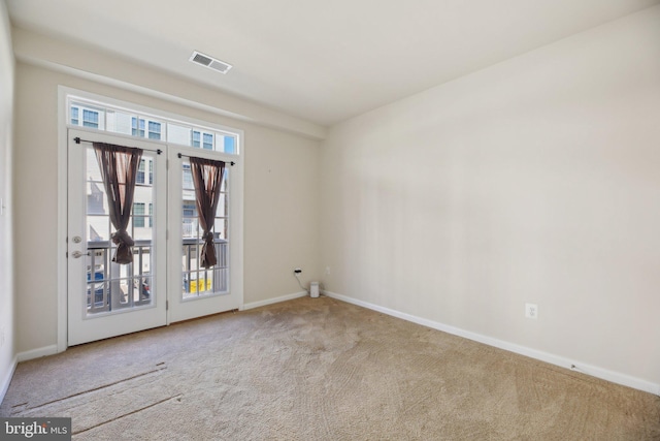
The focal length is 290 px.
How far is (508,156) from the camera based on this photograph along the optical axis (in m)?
2.80

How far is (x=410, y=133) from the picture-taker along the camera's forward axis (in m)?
3.63

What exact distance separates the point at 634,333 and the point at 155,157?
15.5 feet

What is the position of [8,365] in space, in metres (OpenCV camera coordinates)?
(-2.49, 1.12, 2.21)

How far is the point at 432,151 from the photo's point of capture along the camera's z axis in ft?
11.2

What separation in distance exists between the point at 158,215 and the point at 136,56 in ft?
5.29

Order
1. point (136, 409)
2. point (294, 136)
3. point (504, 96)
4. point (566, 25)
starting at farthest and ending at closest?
point (294, 136)
point (504, 96)
point (566, 25)
point (136, 409)

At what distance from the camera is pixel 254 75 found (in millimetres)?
3137

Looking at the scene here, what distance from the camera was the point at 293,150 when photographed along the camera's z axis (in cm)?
459

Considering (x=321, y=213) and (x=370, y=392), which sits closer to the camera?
(x=370, y=392)

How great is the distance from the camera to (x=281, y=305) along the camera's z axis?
13.9ft

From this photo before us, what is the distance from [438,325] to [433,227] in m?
1.14

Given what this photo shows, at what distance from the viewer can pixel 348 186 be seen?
4.46m

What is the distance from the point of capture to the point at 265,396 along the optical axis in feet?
6.75

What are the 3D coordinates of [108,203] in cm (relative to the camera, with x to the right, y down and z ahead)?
(-226, -17, 292)

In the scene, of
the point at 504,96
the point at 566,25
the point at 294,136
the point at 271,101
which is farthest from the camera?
the point at 294,136

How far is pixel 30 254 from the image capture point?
8.43 ft

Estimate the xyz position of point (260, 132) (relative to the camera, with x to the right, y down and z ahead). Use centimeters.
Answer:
(-102, -128, 418)

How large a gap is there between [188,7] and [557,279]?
376 centimetres

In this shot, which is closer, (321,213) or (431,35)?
(431,35)

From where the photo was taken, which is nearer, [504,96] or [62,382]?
[62,382]

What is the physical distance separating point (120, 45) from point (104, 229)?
1.77m

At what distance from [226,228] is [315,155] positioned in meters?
1.97
